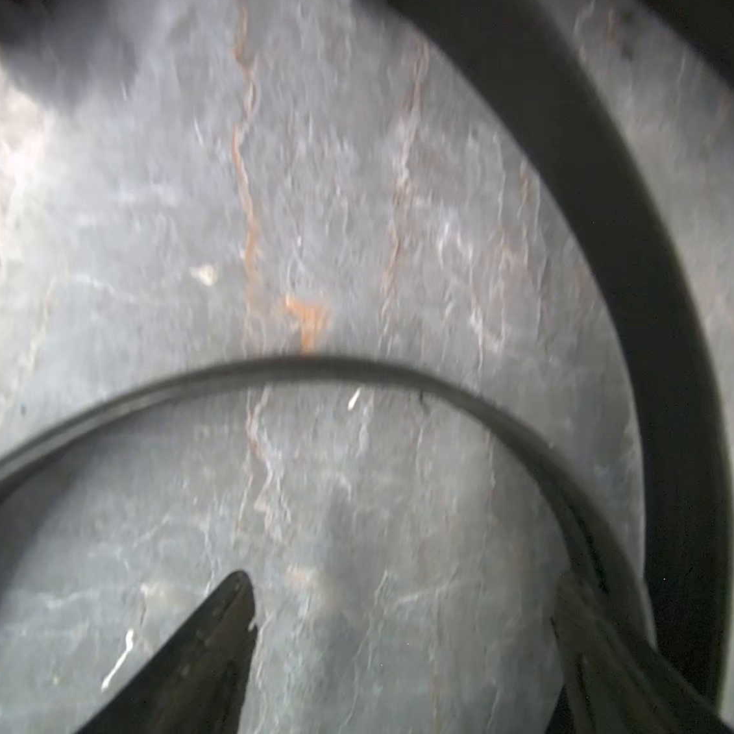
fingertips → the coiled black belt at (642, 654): 0.045m.
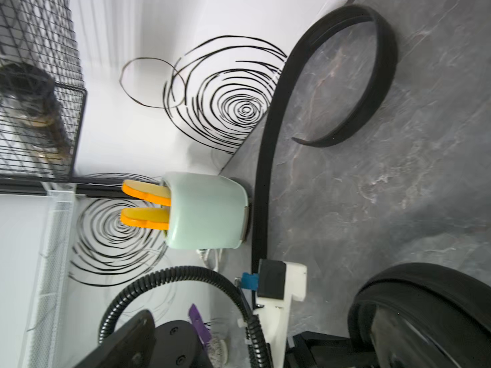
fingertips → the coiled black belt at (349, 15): 0.353m.
